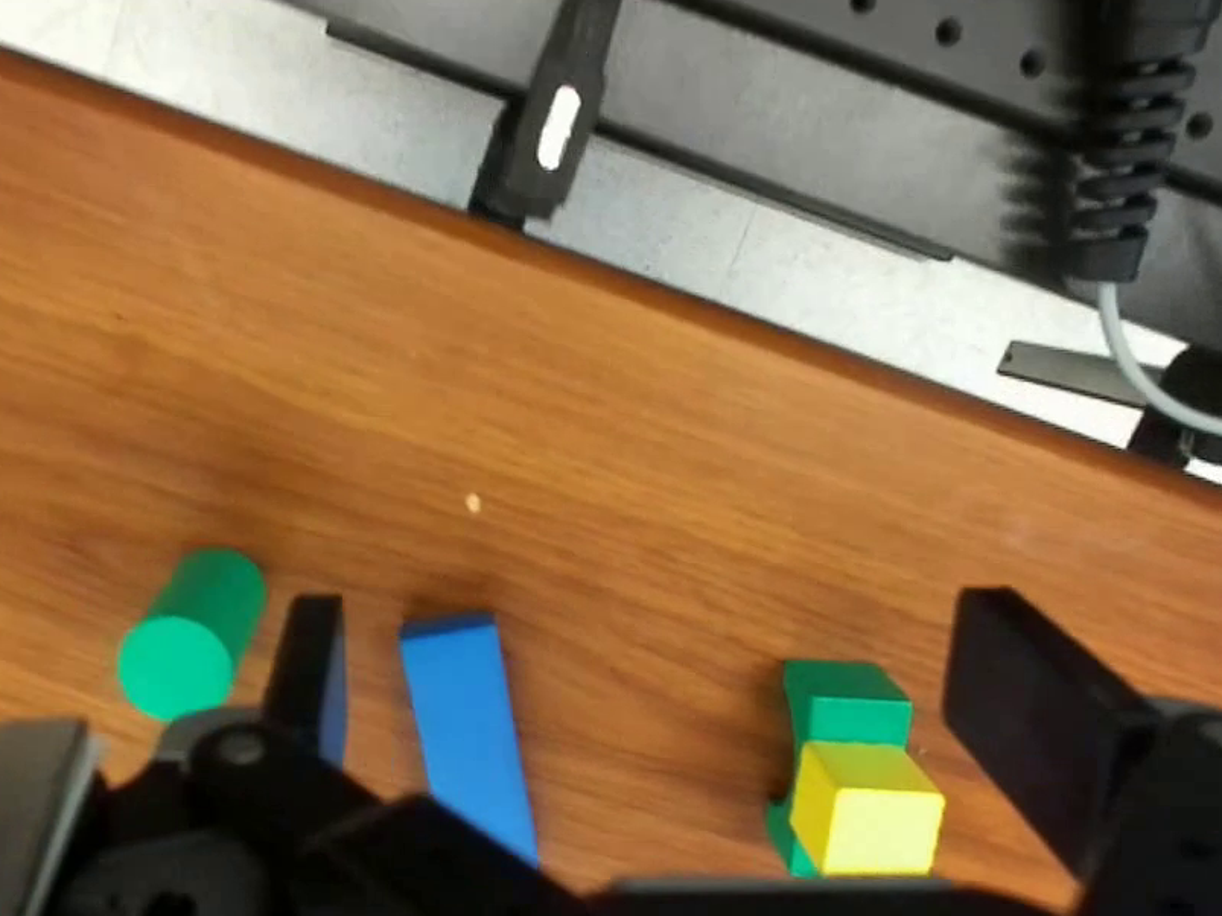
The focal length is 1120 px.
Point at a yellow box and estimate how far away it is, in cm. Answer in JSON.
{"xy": [866, 811], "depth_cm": 31.8}
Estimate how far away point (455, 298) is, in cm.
32.7
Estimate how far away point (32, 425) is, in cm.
33.8
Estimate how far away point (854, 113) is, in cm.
31.9
